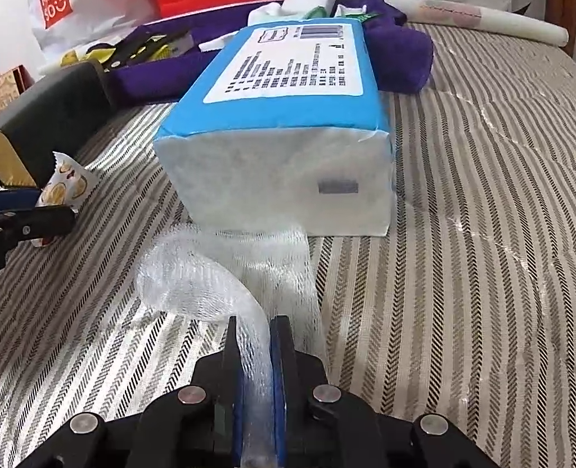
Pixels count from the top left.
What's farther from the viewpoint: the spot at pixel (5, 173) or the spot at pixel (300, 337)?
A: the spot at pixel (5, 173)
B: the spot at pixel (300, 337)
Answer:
A: the spot at pixel (5, 173)
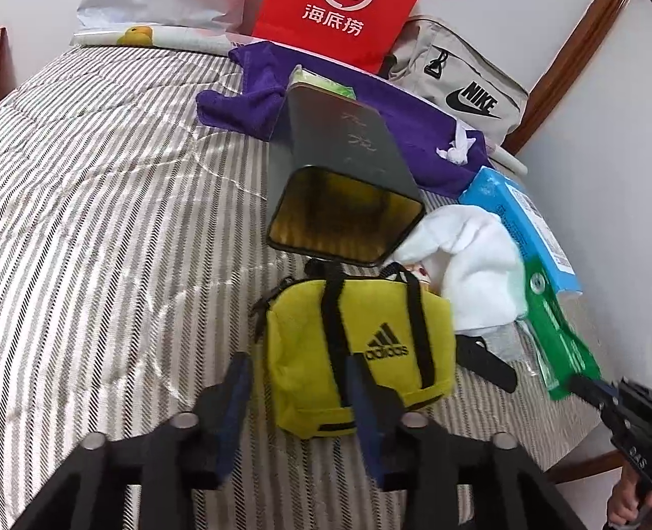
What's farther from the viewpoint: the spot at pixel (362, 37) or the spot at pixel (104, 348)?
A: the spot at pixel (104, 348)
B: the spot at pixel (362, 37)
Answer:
B: the spot at pixel (362, 37)
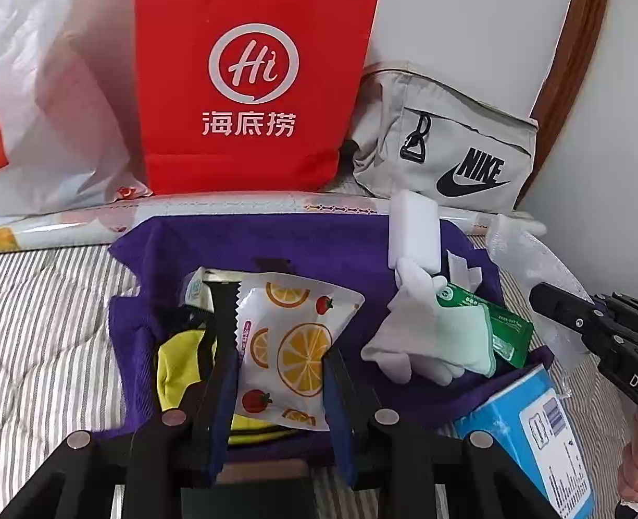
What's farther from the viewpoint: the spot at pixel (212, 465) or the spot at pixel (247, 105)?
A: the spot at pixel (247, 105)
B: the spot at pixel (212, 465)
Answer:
A: the spot at pixel (247, 105)
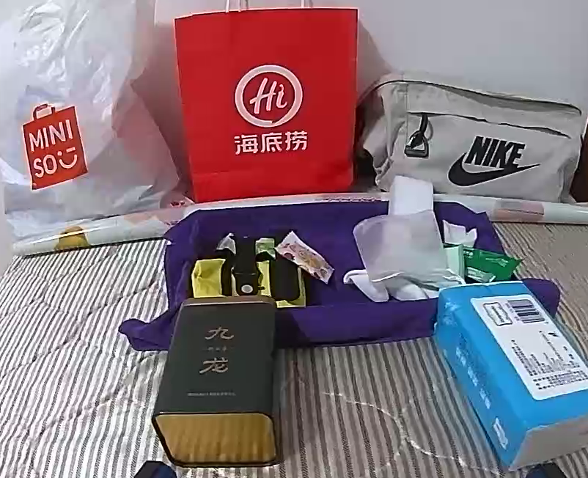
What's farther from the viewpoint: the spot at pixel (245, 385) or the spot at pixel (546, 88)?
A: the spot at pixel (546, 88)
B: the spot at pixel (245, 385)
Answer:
A: the spot at pixel (546, 88)
